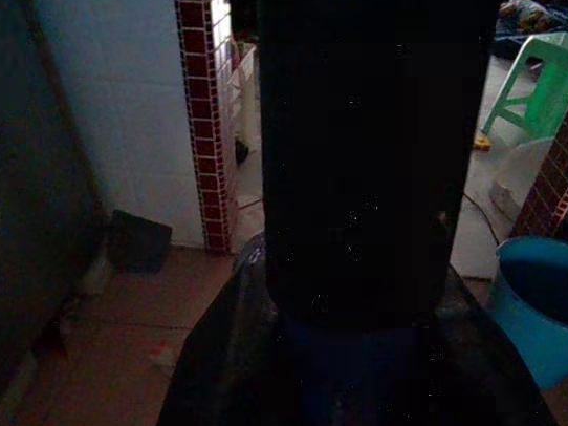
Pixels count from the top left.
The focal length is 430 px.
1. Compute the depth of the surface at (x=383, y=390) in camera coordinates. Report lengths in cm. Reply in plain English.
In this image, the depth of the surface at (x=383, y=390) is roughly 6.5cm.
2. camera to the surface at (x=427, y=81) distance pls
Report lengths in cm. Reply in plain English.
Looking through the camera, the surface at (x=427, y=81) is about 5.8cm away.
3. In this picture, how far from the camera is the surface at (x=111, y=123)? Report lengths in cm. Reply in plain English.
The photo places the surface at (x=111, y=123) at a depth of 101.9cm.
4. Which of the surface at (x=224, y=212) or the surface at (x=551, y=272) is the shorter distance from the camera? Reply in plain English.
Of the surface at (x=224, y=212) and the surface at (x=551, y=272), the one in front from the camera's view is the surface at (x=551, y=272).
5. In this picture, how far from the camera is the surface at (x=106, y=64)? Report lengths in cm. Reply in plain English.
From the lens, the surface at (x=106, y=64) is about 93.4cm away.
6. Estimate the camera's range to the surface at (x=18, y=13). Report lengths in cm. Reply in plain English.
Seen from the camera, the surface at (x=18, y=13) lies at a depth of 79.7cm.
